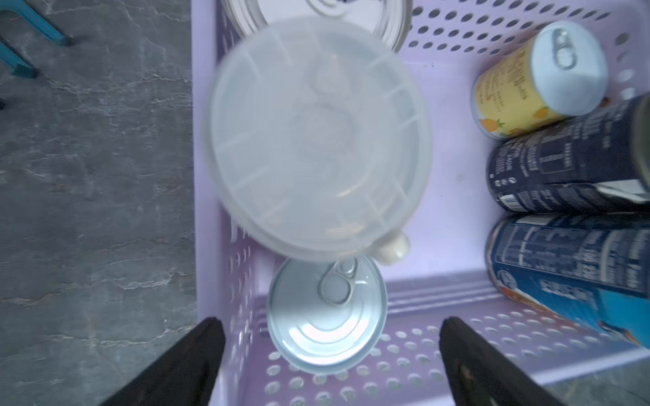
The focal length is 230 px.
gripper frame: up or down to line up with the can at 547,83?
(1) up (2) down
1
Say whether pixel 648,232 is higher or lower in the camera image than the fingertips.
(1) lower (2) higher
2
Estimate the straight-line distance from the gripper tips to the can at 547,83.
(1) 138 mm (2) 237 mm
2
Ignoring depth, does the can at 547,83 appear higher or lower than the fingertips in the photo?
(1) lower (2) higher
2
